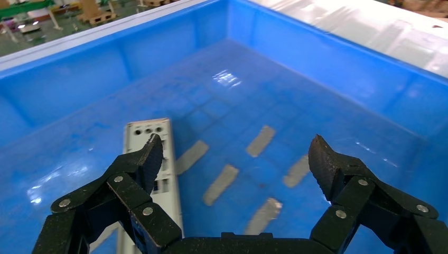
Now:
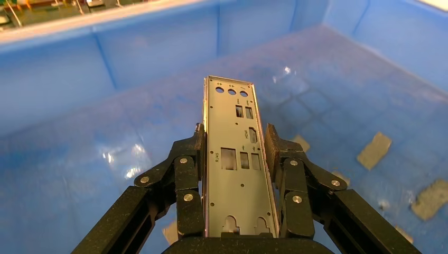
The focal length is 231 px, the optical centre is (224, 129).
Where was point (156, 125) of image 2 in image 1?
[74, 152]
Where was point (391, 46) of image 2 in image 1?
[278, 52]
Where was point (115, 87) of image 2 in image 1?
[32, 125]
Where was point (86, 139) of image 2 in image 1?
[5, 177]
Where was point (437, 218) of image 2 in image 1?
[301, 184]
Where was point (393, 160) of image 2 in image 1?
[275, 146]
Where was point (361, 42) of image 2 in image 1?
[259, 50]
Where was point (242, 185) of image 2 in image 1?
hidden
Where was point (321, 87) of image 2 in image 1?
[222, 95]
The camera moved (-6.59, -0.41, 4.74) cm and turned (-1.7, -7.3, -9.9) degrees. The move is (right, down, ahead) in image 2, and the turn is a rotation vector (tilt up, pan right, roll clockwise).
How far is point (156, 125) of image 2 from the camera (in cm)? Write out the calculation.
Match in image 1: (74, 152)
Lens distortion: small
Corrected for the turn = (74, 152) rotated by (1.7, 7.3, 9.9) degrees = (112, 122)
Shift in x = 112 - 156 = -44 px
Pixels from centre = 112 - 224 = -112 px
Depth = (focal length * move right - pixels from centre * move ahead) / shift = (231 * (-6.59) - (-112) * 4.74) / (-44) = (-1522.29 - (-530.88)) / (-44) = -991.41 / (-44) = 22.5 cm
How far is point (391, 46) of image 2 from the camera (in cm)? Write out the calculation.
Match in image 1: (278, 52)
Lens distortion: small
Corrected for the turn = (278, 52) rotated by (1.7, 7.3, 9.9) degrees = (325, 54)
Shift in x = 325 - 391 = -66 px
Pixels from centre = 325 - 224 = 101 px
Depth = (focal length * move right - pixels from centre * move ahead) / shift = (231 * (-6.59) - 101 * 4.74) / (-66) = (-1522.29 - 478.74) / (-66) = -2001.03 / (-66) = 30.3 cm
